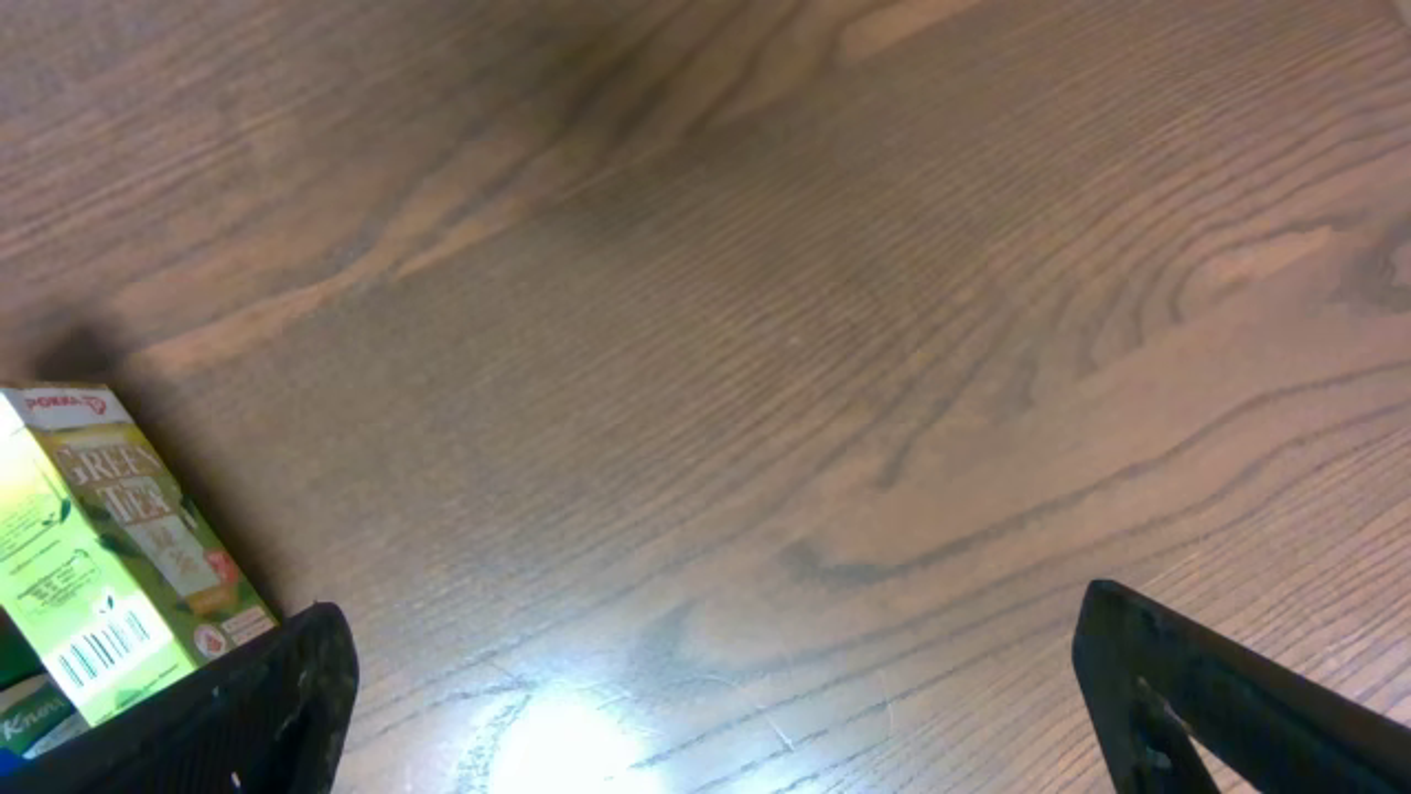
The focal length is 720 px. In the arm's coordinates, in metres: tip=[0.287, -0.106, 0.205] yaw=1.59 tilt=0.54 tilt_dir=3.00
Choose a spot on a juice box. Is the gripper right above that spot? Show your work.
Juice box: pixel (128, 598)
Going straight down, the gripper lands at: (651, 525)
Error right in the picture: about -0.174 m
Error up in the picture: about -0.021 m
Picture right, in the arm's axes = (cos(yaw), sin(yaw)) = (cos(1.59), sin(1.59)) = (-0.019, 1.000)
Picture up, in the arm's axes = (-sin(yaw), cos(yaw)) = (-1.000, -0.019)
Move = error right * picture right + error up * picture up = -0.174 * (-0.019, 1.000) + (-0.021) * (-1.000, -0.019) = (0.024, -0.174) m
Target = tip + move = (0.287, -0.106) + (0.024, -0.174) = (0.311, -0.280) m
Length of the move = sqrt(0.024^2 + (-0.174)^2) = 0.176 m
Lined up (within 0.02 m)? 0.176 >= 0.02, so no
